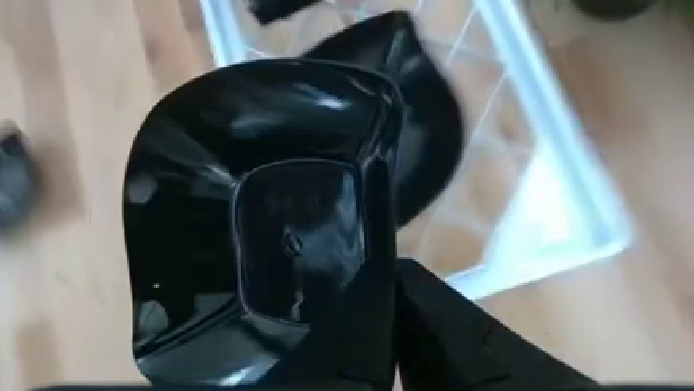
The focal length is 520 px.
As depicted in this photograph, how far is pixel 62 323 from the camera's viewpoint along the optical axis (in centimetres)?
43.1

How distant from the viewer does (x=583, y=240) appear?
210 millimetres

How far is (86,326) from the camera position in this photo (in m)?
0.425

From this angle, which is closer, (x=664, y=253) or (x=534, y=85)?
(x=534, y=85)

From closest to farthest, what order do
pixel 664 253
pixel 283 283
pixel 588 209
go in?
pixel 283 283 → pixel 588 209 → pixel 664 253

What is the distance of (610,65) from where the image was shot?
36.2 cm

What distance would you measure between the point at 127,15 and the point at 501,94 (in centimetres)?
35.1

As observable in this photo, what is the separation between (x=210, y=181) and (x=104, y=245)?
356mm

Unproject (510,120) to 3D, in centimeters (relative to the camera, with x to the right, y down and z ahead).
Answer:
(11.8, -5.4, 37.1)

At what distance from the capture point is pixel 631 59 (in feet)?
1.177

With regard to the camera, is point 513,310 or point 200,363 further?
point 513,310

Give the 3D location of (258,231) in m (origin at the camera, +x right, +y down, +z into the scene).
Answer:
(-0.022, 0.009, 0.126)

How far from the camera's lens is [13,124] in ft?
1.612

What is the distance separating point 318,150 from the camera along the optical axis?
4.80 inches

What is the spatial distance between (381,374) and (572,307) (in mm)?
312

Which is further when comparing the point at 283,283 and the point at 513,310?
the point at 513,310

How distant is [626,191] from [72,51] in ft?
1.617

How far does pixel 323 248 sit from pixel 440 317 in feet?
0.162

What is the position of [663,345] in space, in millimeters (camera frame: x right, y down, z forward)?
(194, 92, 317)

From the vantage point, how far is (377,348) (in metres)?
0.067

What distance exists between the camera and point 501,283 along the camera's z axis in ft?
0.690

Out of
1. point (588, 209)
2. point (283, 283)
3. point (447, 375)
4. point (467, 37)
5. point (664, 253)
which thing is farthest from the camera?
point (467, 37)

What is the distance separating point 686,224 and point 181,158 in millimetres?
326
